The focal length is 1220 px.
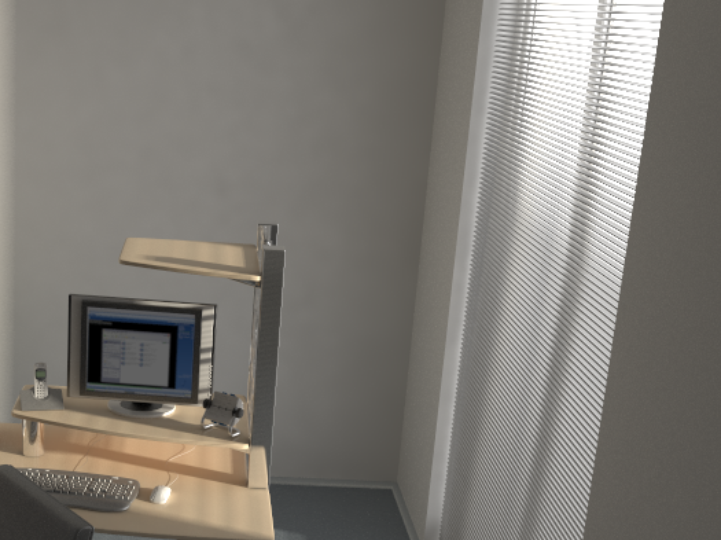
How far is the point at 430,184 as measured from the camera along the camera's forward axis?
228 inches

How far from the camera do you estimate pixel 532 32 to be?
14.6 ft

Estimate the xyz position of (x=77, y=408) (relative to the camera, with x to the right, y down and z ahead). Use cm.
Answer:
(-101, 50, 428)

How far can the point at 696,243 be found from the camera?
2.69 meters

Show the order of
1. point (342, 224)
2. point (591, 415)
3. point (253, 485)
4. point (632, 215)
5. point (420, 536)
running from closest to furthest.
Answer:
point (632, 215) → point (591, 415) → point (253, 485) → point (420, 536) → point (342, 224)

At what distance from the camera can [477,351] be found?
492cm

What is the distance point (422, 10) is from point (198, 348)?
2237mm

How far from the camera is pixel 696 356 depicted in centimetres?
264

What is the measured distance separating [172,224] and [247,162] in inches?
18.2

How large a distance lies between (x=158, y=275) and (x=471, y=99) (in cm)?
177

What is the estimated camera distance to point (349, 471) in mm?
6149

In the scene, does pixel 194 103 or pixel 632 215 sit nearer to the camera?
pixel 632 215

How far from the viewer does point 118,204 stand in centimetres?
573

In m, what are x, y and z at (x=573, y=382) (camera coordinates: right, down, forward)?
(0.63, 0.34, 3.66)

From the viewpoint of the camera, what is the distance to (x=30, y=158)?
18.5 feet

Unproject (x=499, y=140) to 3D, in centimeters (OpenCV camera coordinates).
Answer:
(54, -50, 489)

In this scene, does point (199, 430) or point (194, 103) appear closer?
point (199, 430)

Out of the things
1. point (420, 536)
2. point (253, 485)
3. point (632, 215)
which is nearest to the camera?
point (632, 215)

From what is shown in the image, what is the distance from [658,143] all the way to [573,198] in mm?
907

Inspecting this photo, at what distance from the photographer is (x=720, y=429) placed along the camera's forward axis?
2495 millimetres

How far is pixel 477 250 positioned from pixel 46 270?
6.92 ft

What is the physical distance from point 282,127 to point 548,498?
2552mm

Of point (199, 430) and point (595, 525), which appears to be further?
point (199, 430)
